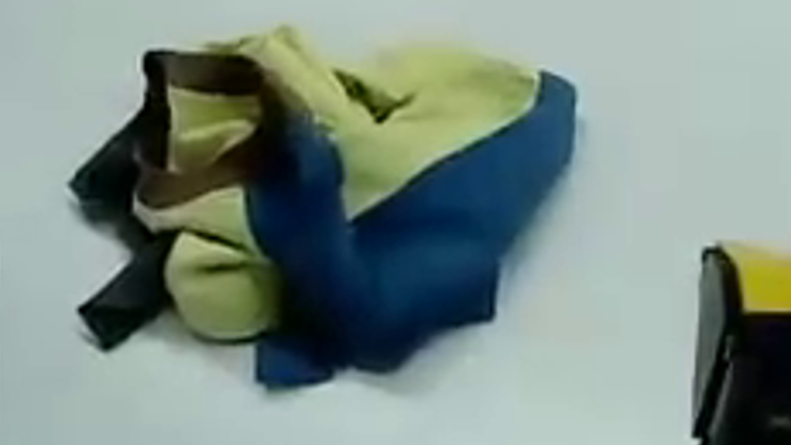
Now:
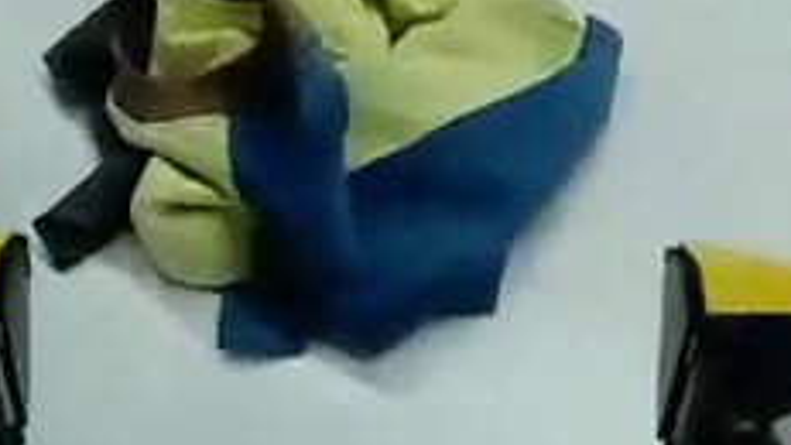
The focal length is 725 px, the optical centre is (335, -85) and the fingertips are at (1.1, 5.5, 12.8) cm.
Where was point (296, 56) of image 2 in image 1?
[292, 126]
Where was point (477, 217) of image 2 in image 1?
[466, 244]
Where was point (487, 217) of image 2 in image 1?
[475, 244]
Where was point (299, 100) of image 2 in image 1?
[299, 163]
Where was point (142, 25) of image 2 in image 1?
[157, 132]
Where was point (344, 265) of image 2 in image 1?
[356, 296]
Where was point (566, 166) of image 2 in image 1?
[539, 197]
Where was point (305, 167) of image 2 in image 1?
[313, 217]
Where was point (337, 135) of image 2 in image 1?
[334, 189]
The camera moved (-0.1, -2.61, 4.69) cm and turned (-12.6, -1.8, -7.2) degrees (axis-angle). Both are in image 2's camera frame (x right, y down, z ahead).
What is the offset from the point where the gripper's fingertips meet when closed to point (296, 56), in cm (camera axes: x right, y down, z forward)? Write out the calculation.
In image 1: (292, 126)
Lens distortion: small
Corrected for the turn = (292, 126) rotated by (12.6, 1.8, 7.2) degrees = (301, -44)
Shift in y = -44 - 56 = -100 px
Pixels from centre = -44 - (-85) = 41 px
Depth = (focal length * move down - pixels from centre * move ahead) / shift = (725 * (-2.61) - 41 * 4.69) / (-100) = (-1892.25 - 192.29) / (-100) = -2084.54 / (-100) = 20.8 cm
Right of the camera = (x - centre x) * depth / focal length = (296 - 335) * 20.8 / 725 = -1.1 cm
Down from the camera = (y - centre y) * depth / focal length = (56 - (-85)) * 20.8 / 725 = 4.0 cm
Offset = (right, down, depth) - fingertips = (-1.1, 4.0, 20.8) - (1.1, 5.5, 12.8) = (-2.2, -1.5, 8.0) cm
Between the fingers? no
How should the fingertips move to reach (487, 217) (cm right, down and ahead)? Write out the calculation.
In image 1: (475, 244)
Lens distortion: large, but it has little effect on this depth
Corrected for the turn = (475, 244) rotated by (12.6, 1.8, 7.2) degrees = (458, 83)
Shift in y = 83 - 217 = -134 px
Pixels from centre = 83 - (-85) = 168 px
Depth = (focal length * move down - pixels from centre * move ahead) / shift = (725 * (-2.61) - 168 * 4.69) / (-134) = (-1892.25 - 787.92) / (-134) = -2680.17 / (-134) = 20.0 cm
Right of the camera ≈ 4.6 cm
Down from the camera ≈ 9.0 cm
Offset = (right, down, depth) - fingertips = (4.6, 9.0, 20.0) - (1.1, 5.5, 12.8) = (3.5, 3.5, 7.2) cm
Between the fingers? no
